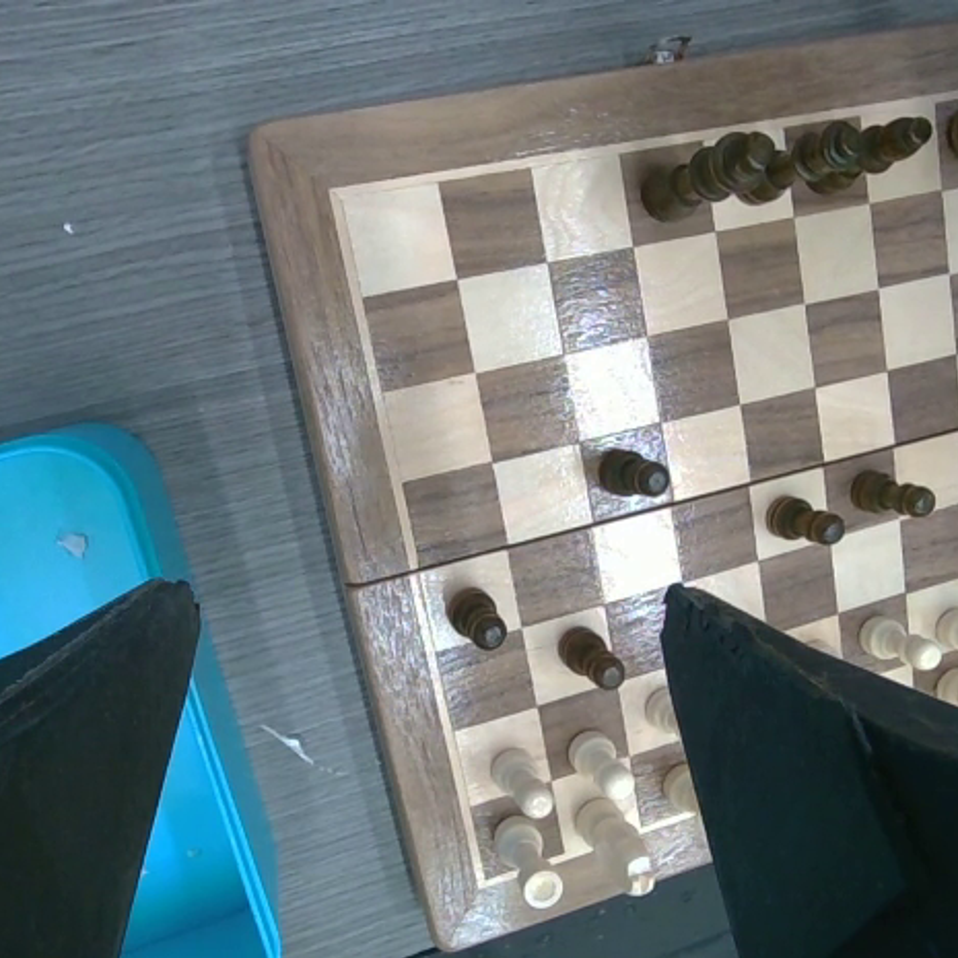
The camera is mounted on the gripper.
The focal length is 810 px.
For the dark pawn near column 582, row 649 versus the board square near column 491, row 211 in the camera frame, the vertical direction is down.
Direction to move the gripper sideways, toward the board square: right.
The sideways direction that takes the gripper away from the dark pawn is left.
